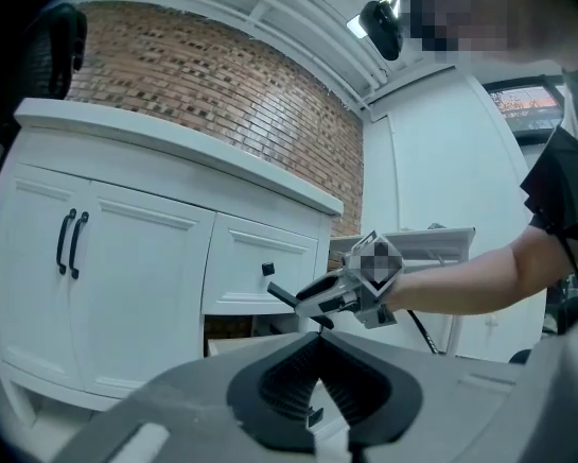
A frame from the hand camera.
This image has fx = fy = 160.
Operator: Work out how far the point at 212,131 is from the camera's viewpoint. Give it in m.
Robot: Approximately 0.796 m.
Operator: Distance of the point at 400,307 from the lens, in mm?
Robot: I'd say 220 mm.
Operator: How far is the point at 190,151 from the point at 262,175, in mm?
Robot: The distance is about 164 mm.
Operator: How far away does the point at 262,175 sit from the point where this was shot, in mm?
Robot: Looks like 371 mm.
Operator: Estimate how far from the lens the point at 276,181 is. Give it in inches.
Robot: The depth is 15.3 in.
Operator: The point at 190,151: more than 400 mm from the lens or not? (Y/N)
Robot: N.
